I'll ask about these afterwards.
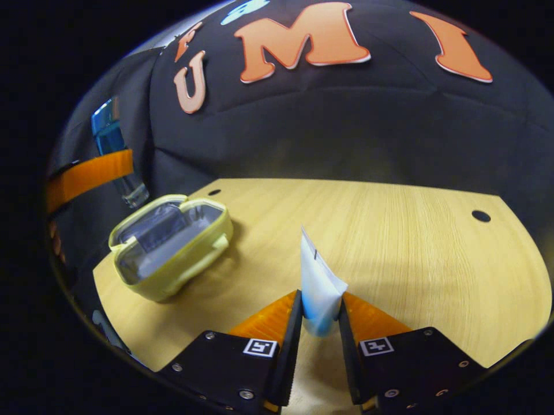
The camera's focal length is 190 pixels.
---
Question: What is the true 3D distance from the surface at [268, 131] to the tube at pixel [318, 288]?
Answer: 53.3 cm.

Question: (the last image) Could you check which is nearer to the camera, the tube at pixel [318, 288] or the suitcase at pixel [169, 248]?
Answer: The tube.

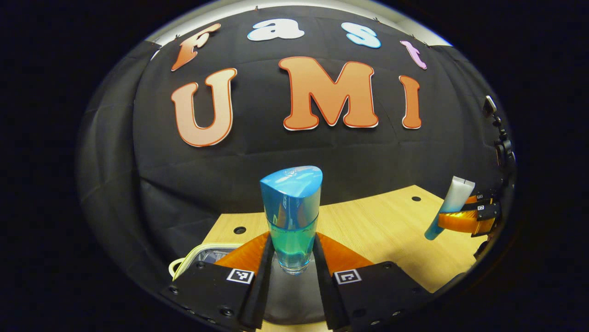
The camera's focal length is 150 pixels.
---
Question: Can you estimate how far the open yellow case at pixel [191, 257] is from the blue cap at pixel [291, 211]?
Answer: 47.5 cm.

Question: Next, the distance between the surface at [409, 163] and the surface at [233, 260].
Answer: 81.3 cm.

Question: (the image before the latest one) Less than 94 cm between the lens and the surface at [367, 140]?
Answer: Yes.

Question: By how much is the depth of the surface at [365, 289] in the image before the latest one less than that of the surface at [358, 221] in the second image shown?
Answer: 31.2 cm.

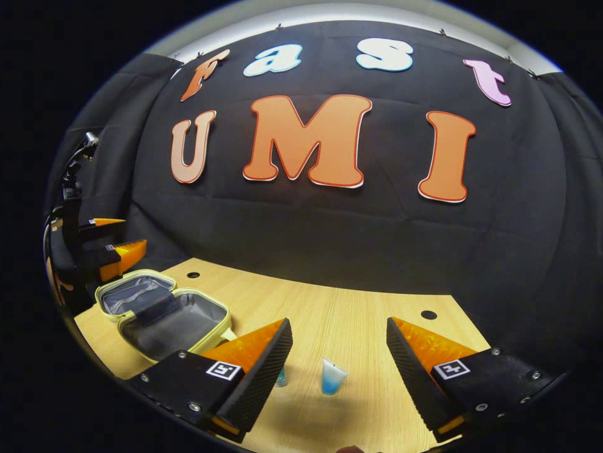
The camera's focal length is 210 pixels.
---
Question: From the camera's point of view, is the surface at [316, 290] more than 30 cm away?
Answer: Yes.

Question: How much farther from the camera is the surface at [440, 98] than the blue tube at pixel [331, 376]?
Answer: 13.8 cm.

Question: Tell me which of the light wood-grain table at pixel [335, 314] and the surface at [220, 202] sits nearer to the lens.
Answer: The light wood-grain table at pixel [335, 314].

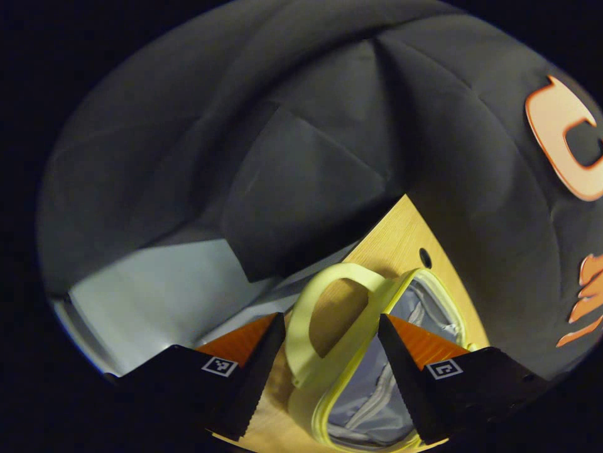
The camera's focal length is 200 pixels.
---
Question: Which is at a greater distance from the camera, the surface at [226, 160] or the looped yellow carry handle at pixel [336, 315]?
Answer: The surface at [226, 160].

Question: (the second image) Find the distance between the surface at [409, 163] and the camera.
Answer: 58.5 cm.

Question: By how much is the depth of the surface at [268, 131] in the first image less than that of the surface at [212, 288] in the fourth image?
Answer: 14.7 cm.

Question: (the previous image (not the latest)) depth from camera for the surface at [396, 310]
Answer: 52.8 cm.

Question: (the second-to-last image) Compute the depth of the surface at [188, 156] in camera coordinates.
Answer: 65.9 cm.

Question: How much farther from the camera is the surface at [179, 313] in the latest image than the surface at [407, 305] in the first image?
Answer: 39.9 cm.

